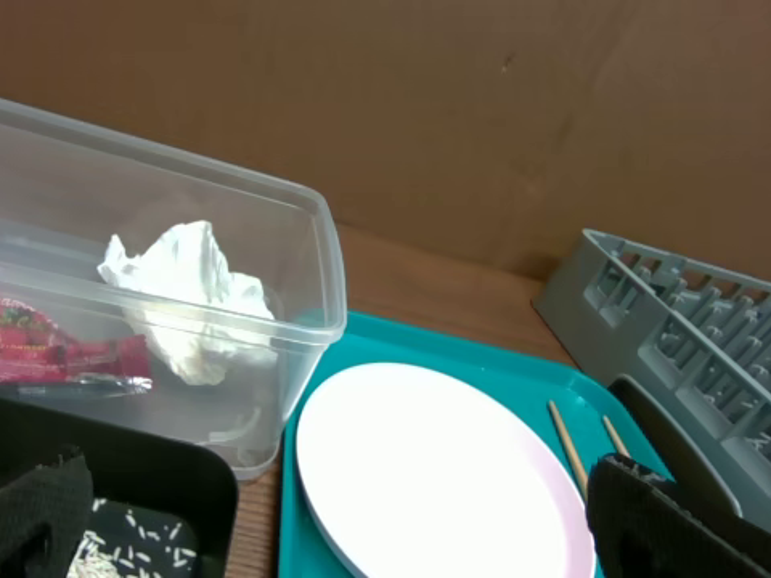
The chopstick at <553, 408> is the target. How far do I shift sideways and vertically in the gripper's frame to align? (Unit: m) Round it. Right by 0.18 m / down by 0.21 m.
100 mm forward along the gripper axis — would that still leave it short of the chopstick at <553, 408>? Yes.
